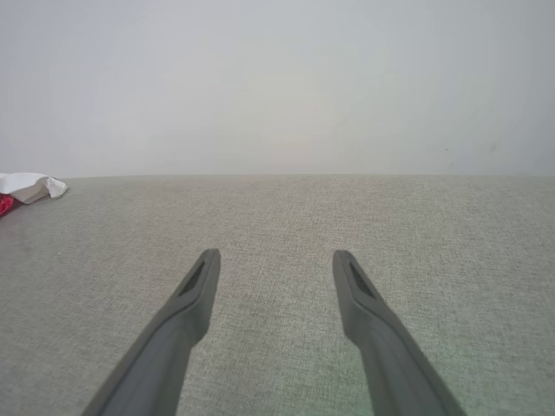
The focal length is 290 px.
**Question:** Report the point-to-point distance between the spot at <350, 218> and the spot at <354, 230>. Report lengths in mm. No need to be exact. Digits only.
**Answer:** 17

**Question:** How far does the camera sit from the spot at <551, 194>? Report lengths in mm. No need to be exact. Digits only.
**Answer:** 228

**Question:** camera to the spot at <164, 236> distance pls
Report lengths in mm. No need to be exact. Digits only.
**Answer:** 233

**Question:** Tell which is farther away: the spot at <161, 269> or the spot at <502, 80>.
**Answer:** spot at <502, 80>

